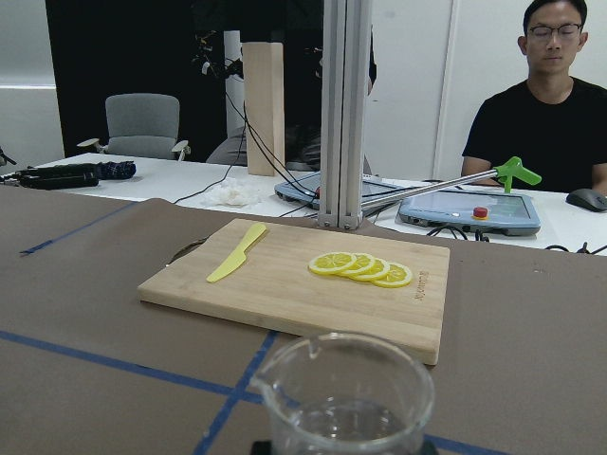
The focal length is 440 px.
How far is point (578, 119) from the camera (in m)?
1.450
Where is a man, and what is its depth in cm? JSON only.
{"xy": [546, 120], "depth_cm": 148.2}
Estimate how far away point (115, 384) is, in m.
0.378
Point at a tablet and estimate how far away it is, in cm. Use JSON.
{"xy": [448, 208], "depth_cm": 102.6}
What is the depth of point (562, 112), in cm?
146.5
